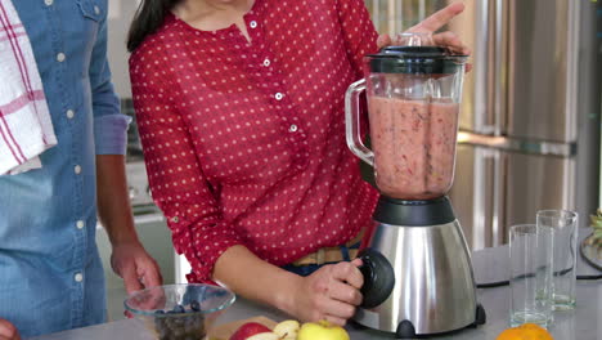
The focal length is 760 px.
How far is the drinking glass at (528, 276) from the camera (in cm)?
110.6
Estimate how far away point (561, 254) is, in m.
1.17
